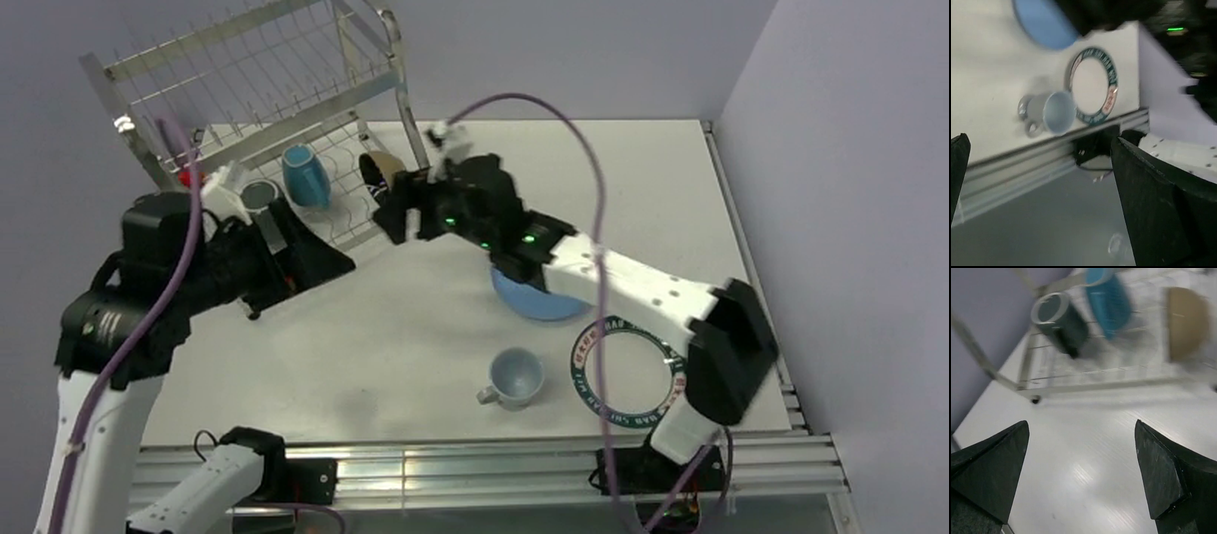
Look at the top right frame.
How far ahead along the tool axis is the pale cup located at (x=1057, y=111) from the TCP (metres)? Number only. 0.249
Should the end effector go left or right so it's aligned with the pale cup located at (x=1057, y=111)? right
